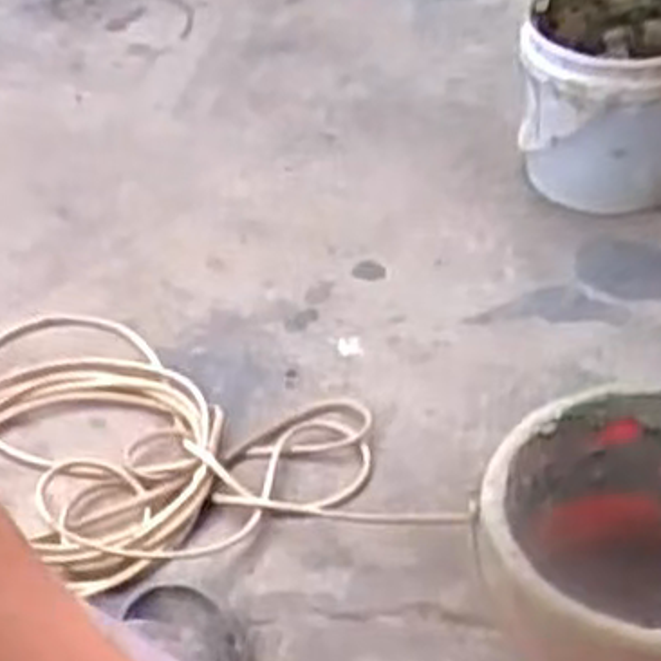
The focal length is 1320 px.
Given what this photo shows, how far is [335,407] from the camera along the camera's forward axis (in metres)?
1.20

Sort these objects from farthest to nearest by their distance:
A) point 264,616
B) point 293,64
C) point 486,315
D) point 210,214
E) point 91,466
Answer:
point 293,64
point 210,214
point 486,315
point 91,466
point 264,616

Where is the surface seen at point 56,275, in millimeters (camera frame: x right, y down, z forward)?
(-293, -60, 1408)

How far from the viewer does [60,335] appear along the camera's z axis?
1.33 m

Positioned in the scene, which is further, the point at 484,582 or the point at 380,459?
the point at 380,459

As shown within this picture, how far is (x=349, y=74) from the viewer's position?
1.65m

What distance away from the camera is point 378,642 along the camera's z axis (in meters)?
1.02

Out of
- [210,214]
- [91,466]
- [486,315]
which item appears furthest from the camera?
[210,214]

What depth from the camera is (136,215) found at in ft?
4.89

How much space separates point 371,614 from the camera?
1.05m

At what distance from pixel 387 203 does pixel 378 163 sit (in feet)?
0.28

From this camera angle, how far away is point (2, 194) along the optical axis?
156.0cm

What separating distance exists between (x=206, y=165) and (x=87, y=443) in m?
0.45

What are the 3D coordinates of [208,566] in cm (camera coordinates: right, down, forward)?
(-9.9, 19.3, 106.7)

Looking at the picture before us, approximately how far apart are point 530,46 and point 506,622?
0.61 meters

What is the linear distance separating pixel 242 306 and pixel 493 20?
2.192 feet

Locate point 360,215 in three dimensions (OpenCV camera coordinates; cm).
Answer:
(3.1, -12.2, 145.5)

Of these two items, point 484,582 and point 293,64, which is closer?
point 484,582

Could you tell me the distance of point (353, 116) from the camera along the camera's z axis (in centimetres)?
158.8

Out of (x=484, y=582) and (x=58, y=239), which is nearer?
(x=484, y=582)

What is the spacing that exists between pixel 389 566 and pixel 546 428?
20.6 cm

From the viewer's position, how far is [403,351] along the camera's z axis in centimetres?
128.9

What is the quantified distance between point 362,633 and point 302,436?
0.21 meters
